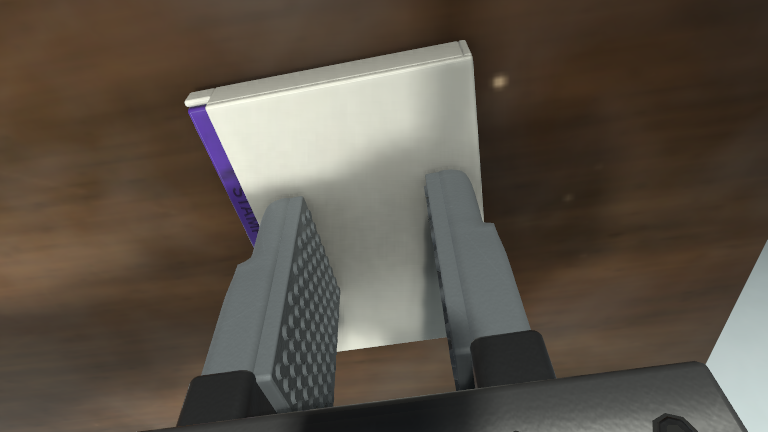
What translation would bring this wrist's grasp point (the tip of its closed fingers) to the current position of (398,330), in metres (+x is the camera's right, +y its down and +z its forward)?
(0.006, 0.031, 0.026)

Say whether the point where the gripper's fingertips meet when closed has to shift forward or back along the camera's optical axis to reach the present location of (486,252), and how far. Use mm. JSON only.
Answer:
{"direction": "back", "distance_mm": 39}

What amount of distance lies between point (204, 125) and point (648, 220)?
0.424 feet

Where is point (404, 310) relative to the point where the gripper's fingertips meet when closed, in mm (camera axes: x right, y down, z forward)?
(8, 24, 19)

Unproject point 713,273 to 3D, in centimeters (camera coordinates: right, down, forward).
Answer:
(11.1, 1.9, 16.1)

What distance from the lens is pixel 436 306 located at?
0.491 ft

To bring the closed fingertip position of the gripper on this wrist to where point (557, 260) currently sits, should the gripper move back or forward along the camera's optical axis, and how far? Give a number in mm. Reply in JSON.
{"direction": "forward", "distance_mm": 24}

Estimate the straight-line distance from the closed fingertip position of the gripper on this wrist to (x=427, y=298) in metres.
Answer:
0.029

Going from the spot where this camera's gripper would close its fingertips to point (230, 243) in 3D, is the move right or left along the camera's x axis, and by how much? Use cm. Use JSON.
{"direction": "left", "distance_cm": 4.6}

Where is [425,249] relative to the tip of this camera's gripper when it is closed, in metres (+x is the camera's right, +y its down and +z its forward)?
(0.013, 0.003, 0.003)

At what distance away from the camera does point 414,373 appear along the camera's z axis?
0.195m

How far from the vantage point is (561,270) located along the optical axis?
15.9cm

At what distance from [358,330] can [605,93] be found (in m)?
0.100

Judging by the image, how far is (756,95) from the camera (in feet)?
0.394

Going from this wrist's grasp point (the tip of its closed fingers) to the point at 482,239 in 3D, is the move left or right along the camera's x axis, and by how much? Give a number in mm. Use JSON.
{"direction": "right", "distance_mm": 21}

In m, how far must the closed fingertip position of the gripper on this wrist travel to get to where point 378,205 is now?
0.012

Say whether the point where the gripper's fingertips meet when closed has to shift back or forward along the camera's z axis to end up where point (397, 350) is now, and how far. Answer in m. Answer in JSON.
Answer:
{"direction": "forward", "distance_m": 0.054}

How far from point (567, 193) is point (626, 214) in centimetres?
2.1

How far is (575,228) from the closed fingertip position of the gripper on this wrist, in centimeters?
6.2

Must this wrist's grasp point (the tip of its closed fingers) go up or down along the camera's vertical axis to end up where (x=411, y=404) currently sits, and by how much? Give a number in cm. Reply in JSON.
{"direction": "down", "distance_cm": 1.9}
